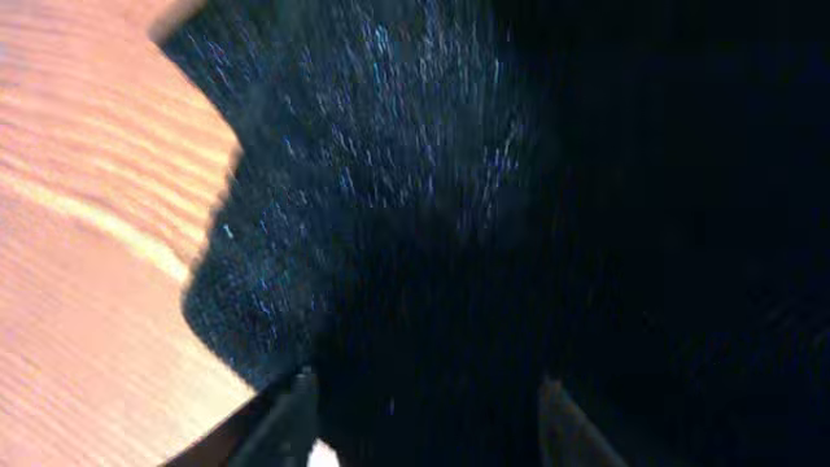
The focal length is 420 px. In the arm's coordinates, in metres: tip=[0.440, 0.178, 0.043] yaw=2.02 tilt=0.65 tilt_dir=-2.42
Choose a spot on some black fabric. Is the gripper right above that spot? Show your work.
Black fabric: pixel (428, 195)
Where the gripper would land: (444, 356)
Gap right in the picture ≈ -0.005 m
Gap up in the picture ≈ 0.056 m
Picture right, in the arm's axes = (cos(yaw), sin(yaw)) = (cos(2.02), sin(2.02)) = (-0.434, 0.901)
Picture up, in the arm's axes = (-sin(yaw), cos(yaw)) = (-0.901, -0.434)
Move = gap right × picture right + gap up × picture up = -0.005 × (-0.434, 0.901) + 0.056 × (-0.901, -0.434) = (-0.048, -0.029) m
Goal = tip + move = (0.440, 0.178) + (-0.048, -0.029) = (0.392, 0.149) m
Length of the move = √((-0.048)² + (-0.029)²) = 0.056 m
Lined up (within 0.02 m)? 0.056 ≥ 0.02, so no
